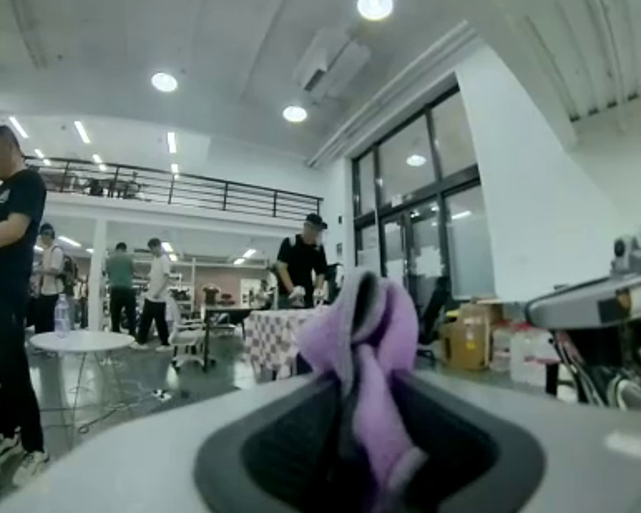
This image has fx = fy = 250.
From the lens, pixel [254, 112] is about 6.20m away.
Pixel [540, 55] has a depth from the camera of 1.15m.
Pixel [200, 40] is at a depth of 3.97m.
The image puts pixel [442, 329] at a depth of 2.71m.
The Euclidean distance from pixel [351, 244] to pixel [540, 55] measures 5.12m.
